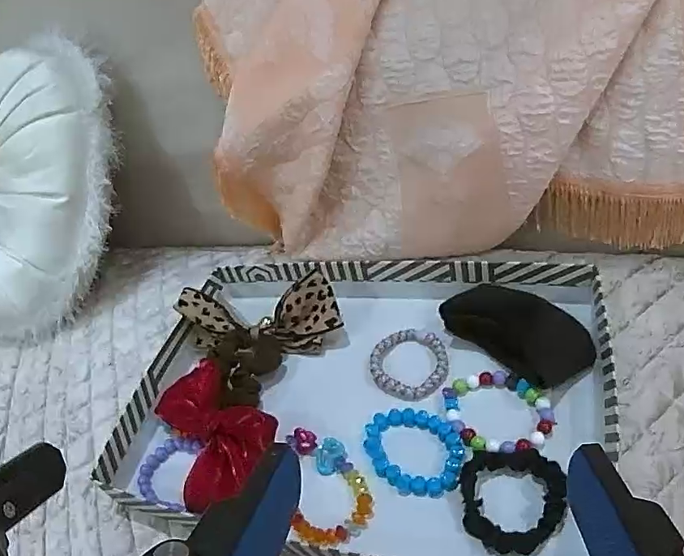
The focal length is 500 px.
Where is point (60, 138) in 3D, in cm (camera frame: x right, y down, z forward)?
(-31.5, -15.8, 47.6)

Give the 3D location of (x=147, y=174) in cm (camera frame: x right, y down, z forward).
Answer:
(-25.0, -13.3, 59.5)

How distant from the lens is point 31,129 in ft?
1.533

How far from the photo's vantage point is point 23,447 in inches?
15.74

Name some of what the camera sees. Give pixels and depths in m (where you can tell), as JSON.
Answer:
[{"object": "leopard bow", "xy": [310, 307], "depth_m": 0.386}, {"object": "striped tray", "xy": [602, 373], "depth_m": 0.276}, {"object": "multicoloured bracelet", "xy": [500, 412]}, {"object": "orange bead bracelet", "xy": [334, 521]}, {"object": "silver ring", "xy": [411, 363]}, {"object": "black scrunchie", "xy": [512, 505], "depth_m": 0.246}]

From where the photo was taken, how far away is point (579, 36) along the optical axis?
29.4 centimetres

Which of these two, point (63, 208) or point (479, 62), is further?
point (63, 208)

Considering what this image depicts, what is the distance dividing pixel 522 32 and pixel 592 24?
5.3 centimetres

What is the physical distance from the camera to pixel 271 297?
1.493 ft

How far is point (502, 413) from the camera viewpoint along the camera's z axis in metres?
0.296

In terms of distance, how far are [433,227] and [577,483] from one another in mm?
336

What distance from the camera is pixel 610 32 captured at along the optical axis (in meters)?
0.280

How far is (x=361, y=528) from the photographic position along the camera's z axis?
263 mm

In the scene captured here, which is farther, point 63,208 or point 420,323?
point 63,208

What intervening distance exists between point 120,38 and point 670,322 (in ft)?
2.073

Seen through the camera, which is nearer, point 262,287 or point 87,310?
point 262,287

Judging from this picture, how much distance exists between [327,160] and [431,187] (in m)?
0.095

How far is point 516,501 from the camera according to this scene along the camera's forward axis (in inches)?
9.73
